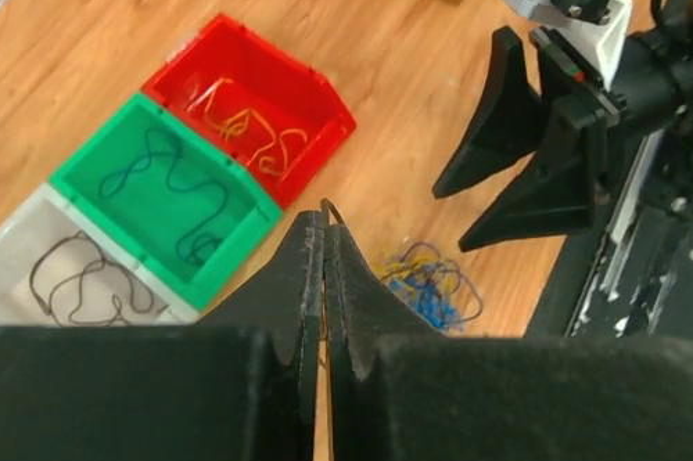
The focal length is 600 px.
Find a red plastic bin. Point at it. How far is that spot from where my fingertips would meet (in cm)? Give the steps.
Where the fingertips would meet: pixel (323, 230), depth ~ 14.9 cm
Red plastic bin: pixel (232, 86), depth ~ 66.6 cm
Ahead = object depth - fingertip depth = 66.6 - 14.9 = 51.7 cm
Right of the fingertips ~ -10.4 cm
Down from the fingertips ~ -9.5 cm
Straight-line distance = sqrt(ahead**2 + right**2 + down**2) = sqrt(51.7**2 + (-10.4)**2 + (-9.5)**2) = 53.6 cm
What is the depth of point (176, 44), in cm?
70.1
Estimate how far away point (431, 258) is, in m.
0.588
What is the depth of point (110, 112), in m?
0.665
